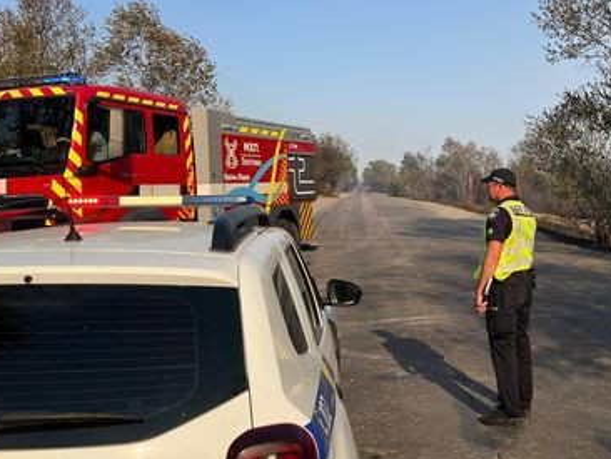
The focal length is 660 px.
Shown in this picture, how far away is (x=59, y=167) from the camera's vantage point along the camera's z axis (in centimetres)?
738

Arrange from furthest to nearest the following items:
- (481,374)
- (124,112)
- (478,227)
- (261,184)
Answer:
(478,227) → (261,184) → (124,112) → (481,374)

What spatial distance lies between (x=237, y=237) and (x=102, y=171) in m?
5.92

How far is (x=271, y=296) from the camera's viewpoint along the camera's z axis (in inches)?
83.3

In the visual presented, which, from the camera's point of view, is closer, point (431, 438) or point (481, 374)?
point (431, 438)

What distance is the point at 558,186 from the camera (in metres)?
22.4

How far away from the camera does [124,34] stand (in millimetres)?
25443

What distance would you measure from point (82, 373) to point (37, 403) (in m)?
0.13

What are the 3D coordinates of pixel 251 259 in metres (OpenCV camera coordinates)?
(-0.17, 0.09, 2.14)

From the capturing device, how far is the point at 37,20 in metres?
22.4

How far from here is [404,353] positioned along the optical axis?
7.10m

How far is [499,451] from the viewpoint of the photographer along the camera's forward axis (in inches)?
178

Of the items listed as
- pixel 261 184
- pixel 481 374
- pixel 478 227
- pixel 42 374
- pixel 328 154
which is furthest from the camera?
pixel 328 154

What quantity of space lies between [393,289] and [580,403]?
5.94m

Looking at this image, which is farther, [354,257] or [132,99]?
[354,257]

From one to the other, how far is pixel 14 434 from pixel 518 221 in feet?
13.1

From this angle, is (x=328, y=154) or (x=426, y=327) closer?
(x=426, y=327)

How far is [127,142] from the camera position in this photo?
8.17 meters

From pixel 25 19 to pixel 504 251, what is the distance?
728 inches

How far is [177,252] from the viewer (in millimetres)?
2103

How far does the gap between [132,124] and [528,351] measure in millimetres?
5513

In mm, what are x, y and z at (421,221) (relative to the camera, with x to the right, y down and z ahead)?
(5831, -447, 33109)

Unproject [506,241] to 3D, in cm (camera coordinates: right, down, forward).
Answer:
(149, 8, 487)
